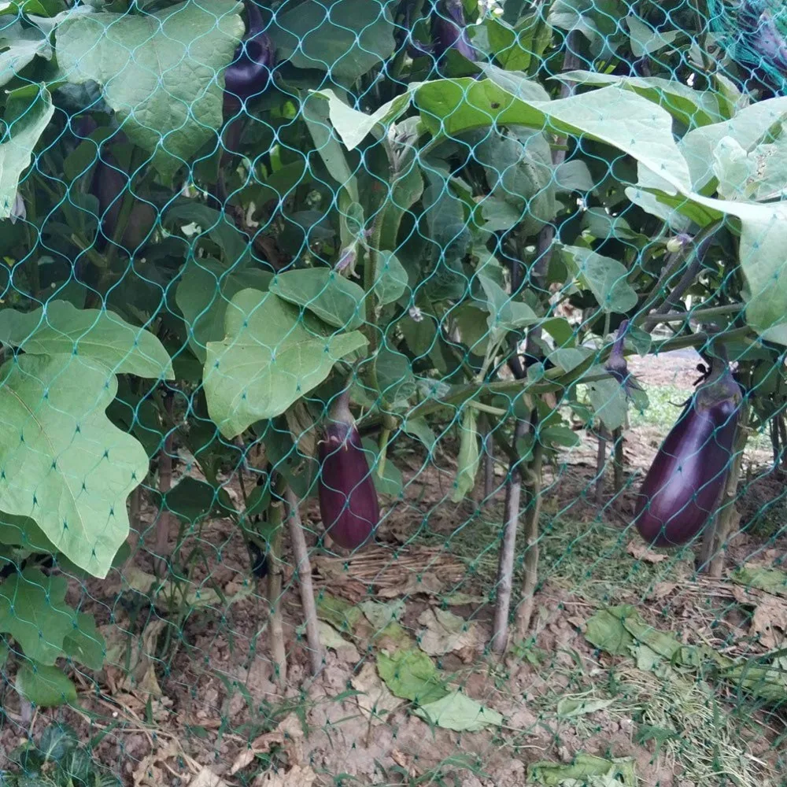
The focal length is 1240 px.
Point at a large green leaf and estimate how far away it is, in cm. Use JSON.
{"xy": [561, 116], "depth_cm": 105.6}
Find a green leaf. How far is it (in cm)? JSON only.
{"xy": [661, 94], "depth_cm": 121.0}
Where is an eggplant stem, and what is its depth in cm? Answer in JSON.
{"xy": [508, 549], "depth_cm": 155.7}
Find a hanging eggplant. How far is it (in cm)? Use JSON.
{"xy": [691, 464], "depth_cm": 135.8}
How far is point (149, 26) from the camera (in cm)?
118.0
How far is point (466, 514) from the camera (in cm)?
194.0
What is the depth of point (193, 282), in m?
1.26
